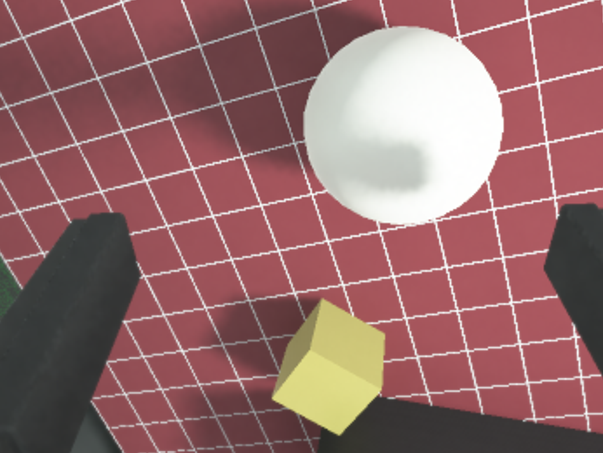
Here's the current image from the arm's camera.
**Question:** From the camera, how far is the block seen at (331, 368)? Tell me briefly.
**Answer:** Roughly 19.9 cm from the viewpoint.

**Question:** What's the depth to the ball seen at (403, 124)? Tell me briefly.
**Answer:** 12.4 cm from the camera.

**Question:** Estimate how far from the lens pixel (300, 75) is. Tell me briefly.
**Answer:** The camera is 17.8 cm from pixel (300, 75).

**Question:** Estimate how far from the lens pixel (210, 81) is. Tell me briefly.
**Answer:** Somewhere near 18.5 cm.

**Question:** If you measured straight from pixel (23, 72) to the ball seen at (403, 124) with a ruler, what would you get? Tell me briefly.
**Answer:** Around 15.1 cm.

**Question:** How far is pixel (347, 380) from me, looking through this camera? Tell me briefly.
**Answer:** That's 20.0 cm.

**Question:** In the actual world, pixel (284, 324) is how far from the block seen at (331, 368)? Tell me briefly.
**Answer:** The distance is about 4.1 cm.

